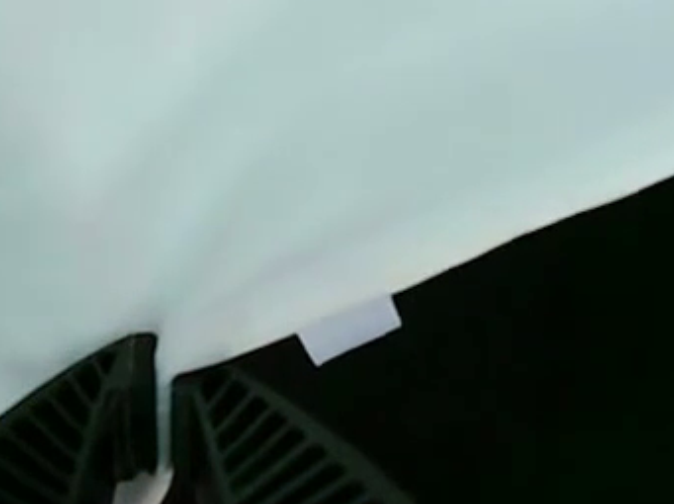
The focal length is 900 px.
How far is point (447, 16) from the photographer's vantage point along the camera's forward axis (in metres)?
0.141

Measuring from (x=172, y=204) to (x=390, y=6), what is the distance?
0.046 meters

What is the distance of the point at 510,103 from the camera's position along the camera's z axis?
150 millimetres

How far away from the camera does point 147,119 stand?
13.6cm

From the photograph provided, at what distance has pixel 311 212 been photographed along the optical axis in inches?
5.87

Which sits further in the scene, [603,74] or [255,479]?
[603,74]

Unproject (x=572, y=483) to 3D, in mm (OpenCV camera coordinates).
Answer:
(55, 54, 221)

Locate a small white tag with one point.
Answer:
(346, 331)

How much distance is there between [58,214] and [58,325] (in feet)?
0.070

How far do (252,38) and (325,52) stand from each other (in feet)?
0.038

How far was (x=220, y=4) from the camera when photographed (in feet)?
0.440

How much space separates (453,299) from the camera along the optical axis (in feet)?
0.563

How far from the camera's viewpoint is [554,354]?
0.620 feet

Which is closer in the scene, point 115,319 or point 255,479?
point 255,479

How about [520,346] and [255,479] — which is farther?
[520,346]

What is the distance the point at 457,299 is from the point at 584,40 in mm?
51

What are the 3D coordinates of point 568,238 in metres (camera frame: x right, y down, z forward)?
(0.041, -0.003, 0.168)

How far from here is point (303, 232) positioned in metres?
0.150
